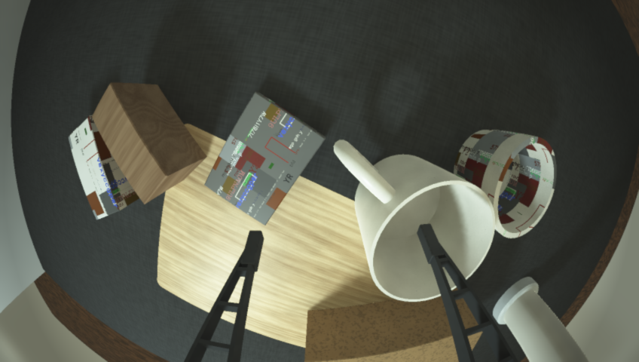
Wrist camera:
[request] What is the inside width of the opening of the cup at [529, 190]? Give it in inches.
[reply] 2.9 inches
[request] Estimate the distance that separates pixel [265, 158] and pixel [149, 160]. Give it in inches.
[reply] 3.4 inches
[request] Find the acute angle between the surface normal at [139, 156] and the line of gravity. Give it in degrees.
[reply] 0 deg
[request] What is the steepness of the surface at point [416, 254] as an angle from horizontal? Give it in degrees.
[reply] 89 deg
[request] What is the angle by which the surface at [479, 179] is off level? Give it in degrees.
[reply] 89 deg
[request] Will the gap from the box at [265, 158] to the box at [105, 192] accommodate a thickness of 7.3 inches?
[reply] no
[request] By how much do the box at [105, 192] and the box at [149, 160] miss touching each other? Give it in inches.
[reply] 1.5 inches
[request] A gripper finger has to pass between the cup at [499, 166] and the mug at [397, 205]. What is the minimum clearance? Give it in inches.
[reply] 0.4 inches
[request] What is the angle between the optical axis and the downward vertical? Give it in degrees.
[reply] 18 deg
